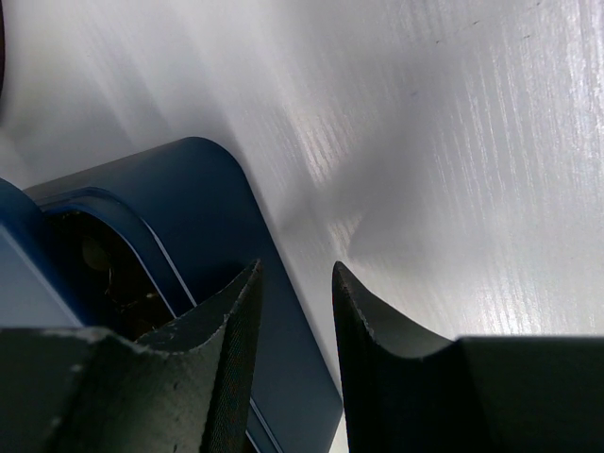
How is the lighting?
The lighting is dim, with soft reflections and shadows on the surface.

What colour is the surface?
Grey

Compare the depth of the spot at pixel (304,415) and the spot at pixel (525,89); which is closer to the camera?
the spot at pixel (525,89)

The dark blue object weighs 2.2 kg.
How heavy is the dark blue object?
2.2 kg

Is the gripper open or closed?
The gripper is open, with a gap between its fingers.

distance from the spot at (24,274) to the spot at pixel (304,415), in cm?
13.4 centimeters

